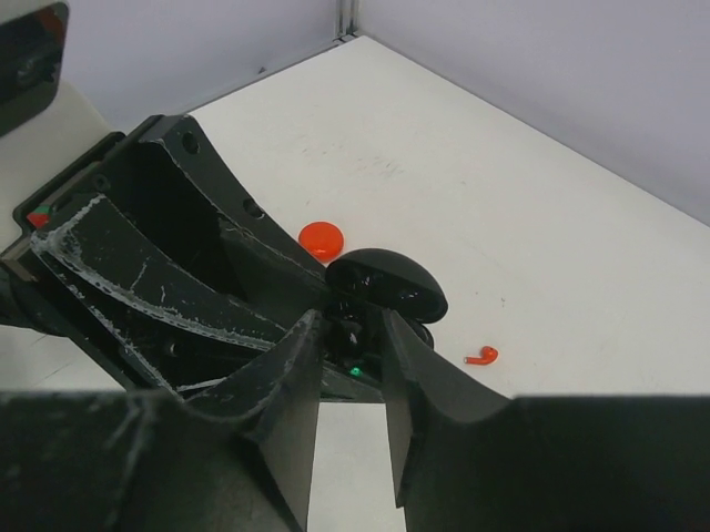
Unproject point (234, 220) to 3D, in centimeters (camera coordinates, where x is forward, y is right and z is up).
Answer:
(16.1, -4.6, 1.8)

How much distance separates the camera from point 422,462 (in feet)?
0.240

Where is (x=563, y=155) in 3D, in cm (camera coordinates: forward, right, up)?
(60.2, 28.9, 15.9)

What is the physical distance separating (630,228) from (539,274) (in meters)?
0.154

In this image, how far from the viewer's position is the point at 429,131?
2.023 feet

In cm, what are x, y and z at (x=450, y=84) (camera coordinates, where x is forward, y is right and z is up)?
(69.3, 15.2, 29.7)

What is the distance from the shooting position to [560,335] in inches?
17.13

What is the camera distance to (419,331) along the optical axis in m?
0.164

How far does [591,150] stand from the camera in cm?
61.2

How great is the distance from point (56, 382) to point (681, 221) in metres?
0.713

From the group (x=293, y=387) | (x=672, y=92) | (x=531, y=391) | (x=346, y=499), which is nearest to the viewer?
(x=293, y=387)

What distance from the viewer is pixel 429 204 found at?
53.1 cm

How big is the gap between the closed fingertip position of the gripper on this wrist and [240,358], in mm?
44

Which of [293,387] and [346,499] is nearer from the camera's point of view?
[293,387]

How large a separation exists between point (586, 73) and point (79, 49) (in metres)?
0.656

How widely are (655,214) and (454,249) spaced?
27.9 centimetres

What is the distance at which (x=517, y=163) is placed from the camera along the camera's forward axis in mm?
587

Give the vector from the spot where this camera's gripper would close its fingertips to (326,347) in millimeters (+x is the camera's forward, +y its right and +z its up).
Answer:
(7, -9, -11)

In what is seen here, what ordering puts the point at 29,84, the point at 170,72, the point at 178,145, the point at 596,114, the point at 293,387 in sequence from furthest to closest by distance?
the point at 170,72 → the point at 596,114 → the point at 178,145 → the point at 29,84 → the point at 293,387

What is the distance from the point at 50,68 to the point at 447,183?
48.1 centimetres

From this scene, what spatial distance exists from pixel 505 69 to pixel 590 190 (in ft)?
0.740

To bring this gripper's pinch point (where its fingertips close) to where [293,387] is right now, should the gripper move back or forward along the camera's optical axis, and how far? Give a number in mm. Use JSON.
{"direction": "back", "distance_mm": 61}

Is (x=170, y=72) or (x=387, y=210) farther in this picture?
(x=170, y=72)

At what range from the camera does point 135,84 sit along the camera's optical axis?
62.2cm

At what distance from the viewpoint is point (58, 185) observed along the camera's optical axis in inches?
5.37

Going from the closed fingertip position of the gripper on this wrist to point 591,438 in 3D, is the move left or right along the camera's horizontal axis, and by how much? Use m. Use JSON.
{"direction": "right", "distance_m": 0.019}

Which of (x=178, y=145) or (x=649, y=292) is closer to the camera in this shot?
(x=178, y=145)
